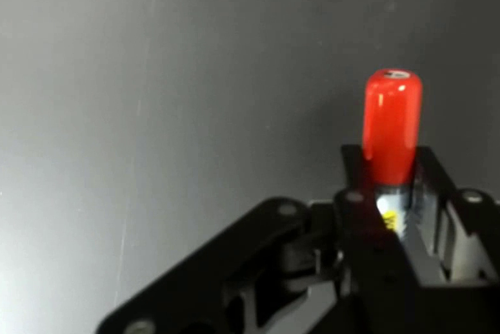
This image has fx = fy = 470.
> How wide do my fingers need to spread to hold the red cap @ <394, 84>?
Approx. 18 mm
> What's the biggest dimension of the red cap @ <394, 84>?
Approx. 40 mm
